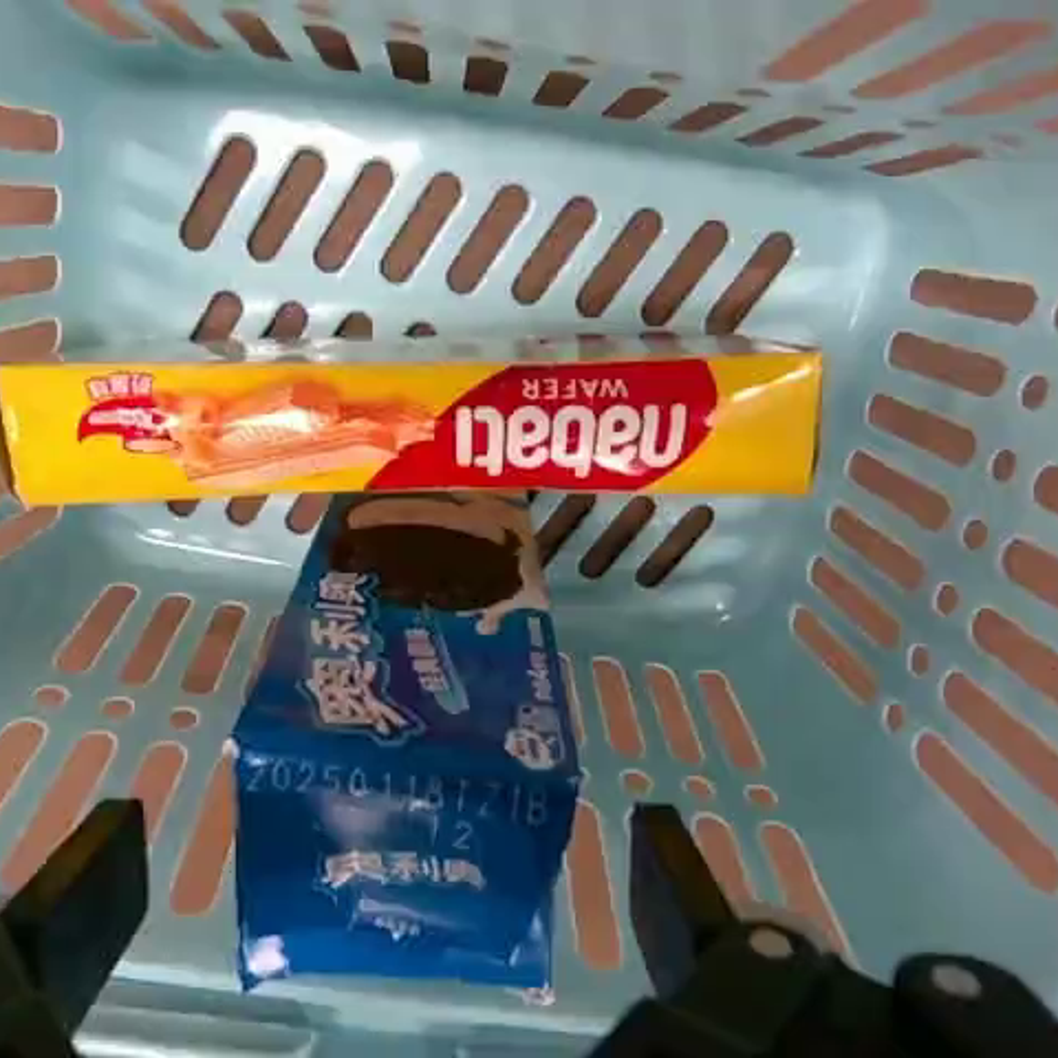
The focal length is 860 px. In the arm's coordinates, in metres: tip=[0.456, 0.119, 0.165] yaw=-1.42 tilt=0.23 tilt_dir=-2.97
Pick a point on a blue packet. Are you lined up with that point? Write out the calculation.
Blue packet: at (402, 796)
Where the gripper would land: (392, 818)
Offset right in the image ≈ 0.003 m
Offset up in the image ≈ 0.013 m
Image right, in the arm's axes = (cos(yaw), sin(yaw)) = (cos(-1.42), sin(-1.42)) = (0.150, -0.989)
Image up, in the arm's axes = (-sin(yaw), cos(yaw)) = (0.989, 0.150)
Move = offset right · image right + offset up · image up = 0.003 · (0.150, -0.989) + 0.013 · (0.989, 0.150) = (0.013, -0.001) m
Goal = tip + move = (0.456, 0.119) + (0.013, -0.001) = (0.469, 0.118) m
Length of the move = √(0.013² + (-0.001)²) = 0.013 m
Lined up (within 0.02 m)? 0.013 < 0.02, so yes
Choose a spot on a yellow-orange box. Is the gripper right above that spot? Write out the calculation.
Yellow-orange box: at (402, 426)
Where the gripper would land: (392, 818)
Offset right in the image ≈ 0.000 m
Offset up in the image ≈ 0.058 m
Image right, in the arm's axes = (cos(yaw), sin(yaw)) = (cos(-1.42), sin(-1.42)) = (0.150, -0.989)
Image up, in the arm's axes = (-sin(yaw), cos(yaw)) = (0.989, 0.150)
Move = offset right · image right + offset up · image up = 0.000 · (0.150, -0.989) + 0.058 · (0.989, 0.150) = (0.057, 0.009) m
Goal = tip + move = (0.456, 0.119) + (0.057, 0.009) = (0.513, 0.128) m
Length of the move = √(0.057² + 0.009²) = 0.058 m
Lined up (within 0.02 m)? 0.058 ≥ 0.02, so no
